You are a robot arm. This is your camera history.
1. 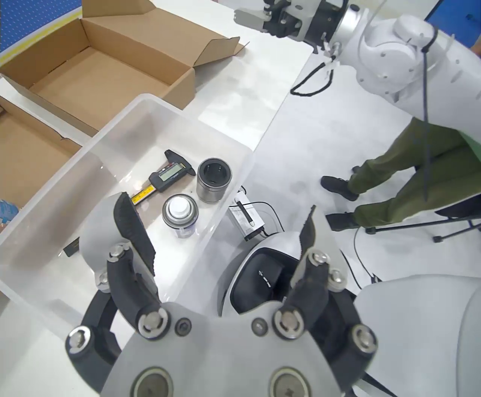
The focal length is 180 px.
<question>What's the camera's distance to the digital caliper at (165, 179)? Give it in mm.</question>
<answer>Roughly 308 millimeters from the viewpoint.</answer>
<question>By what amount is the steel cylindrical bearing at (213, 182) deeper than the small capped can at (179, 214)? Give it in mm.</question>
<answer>84 millimeters.</answer>
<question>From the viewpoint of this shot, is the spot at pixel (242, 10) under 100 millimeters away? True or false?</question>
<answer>False</answer>
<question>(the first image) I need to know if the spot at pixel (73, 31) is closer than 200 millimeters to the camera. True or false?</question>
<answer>False</answer>
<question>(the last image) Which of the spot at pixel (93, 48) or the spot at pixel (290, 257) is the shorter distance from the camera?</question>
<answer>The nearer one is the spot at pixel (93, 48).</answer>
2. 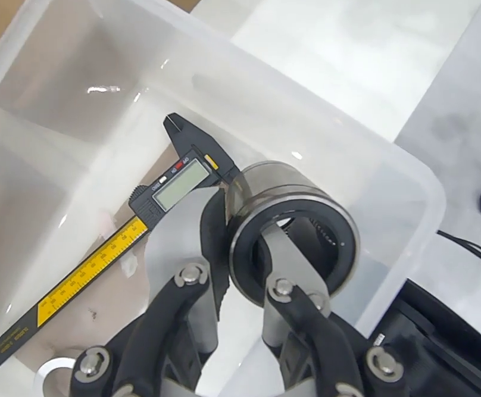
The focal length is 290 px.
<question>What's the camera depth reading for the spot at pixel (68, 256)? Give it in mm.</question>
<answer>Somewhere near 208 millimeters.</answer>
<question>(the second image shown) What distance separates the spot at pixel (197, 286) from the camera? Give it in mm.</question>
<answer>Around 91 millimeters.</answer>
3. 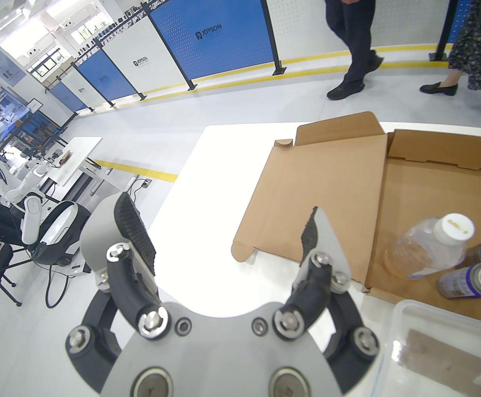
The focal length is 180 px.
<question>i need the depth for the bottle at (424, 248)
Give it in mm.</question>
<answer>Close to 201 millimeters.</answer>
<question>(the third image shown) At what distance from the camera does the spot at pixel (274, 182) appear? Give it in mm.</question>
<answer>475 millimeters or so.</answer>
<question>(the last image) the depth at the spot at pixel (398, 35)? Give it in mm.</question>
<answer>It's roughly 1371 millimeters from the lens.</answer>
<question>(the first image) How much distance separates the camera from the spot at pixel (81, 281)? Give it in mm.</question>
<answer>It's roughly 250 millimeters from the lens.</answer>
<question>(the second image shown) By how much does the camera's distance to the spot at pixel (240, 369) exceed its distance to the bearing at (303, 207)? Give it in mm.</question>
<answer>Estimated 89 millimeters.</answer>
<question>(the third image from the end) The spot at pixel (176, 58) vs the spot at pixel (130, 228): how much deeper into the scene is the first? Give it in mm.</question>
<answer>The gap is 248 millimeters.</answer>
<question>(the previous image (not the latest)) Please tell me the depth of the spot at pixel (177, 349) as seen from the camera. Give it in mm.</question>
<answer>Roughly 79 millimeters from the viewpoint.</answer>
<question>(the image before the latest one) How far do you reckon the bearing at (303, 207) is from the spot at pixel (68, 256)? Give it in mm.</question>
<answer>Around 183 millimeters, point to point.</answer>
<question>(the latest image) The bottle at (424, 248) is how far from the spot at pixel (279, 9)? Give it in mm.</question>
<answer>The distance is about 2365 millimeters.</answer>
